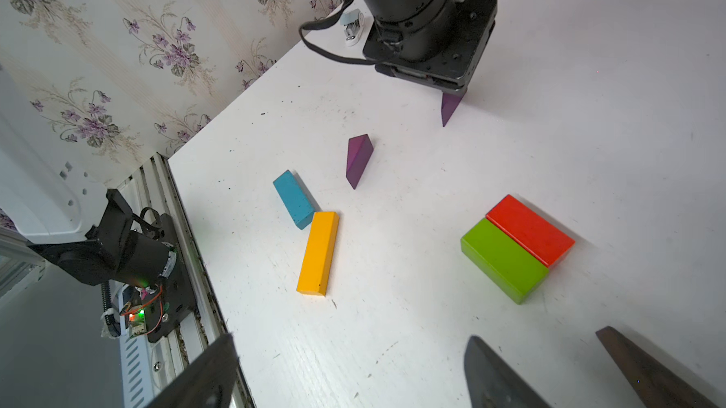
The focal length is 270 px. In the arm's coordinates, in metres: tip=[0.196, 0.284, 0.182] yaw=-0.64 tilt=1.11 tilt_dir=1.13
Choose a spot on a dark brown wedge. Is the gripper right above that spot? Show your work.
Dark brown wedge: at (648, 376)
Where the gripper would land: (422, 382)
Offset right in the picture ≈ 0.139 m
Offset up in the picture ≈ 0.000 m
Picture right, in the arm's axes = (cos(yaw), sin(yaw)) = (cos(-0.64), sin(-0.64)) = (0.802, -0.597)
Picture up, in the arm's axes = (-sin(yaw), cos(yaw)) = (0.597, 0.802)
Move = offset right · picture right + offset up · picture up = 0.139 · (0.802, -0.597) + 0.000 · (0.597, 0.802) = (0.111, -0.083) m
New position = tip + move = (0.196, 0.284) + (0.111, -0.083) = (0.307, 0.201) m
Length of the move = √(0.111² + (-0.083)²) = 0.139 m
Lined up (within 0.02 m)? 0.139 ≥ 0.02, so no
